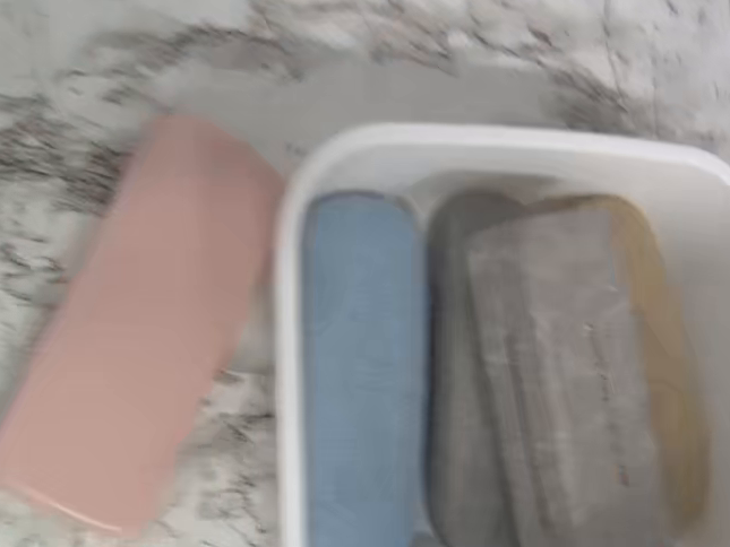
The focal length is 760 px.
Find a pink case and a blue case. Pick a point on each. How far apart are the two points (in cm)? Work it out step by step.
Pink case: pixel (130, 356), depth ≈ 29.8 cm
Blue case: pixel (365, 267), depth ≈ 31.5 cm
Offset across the image ≈ 10.0 cm
Depth offset = 31.5 - 29.8 = 1.7 cm
Straight-line distance = sqrt(offset across the image^2 + depth offset^2) = sqrt(10.0^2 + 1.7^2) = 10.1 cm
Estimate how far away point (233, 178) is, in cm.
31.4
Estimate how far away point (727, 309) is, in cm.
35.3
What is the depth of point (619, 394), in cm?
31.3
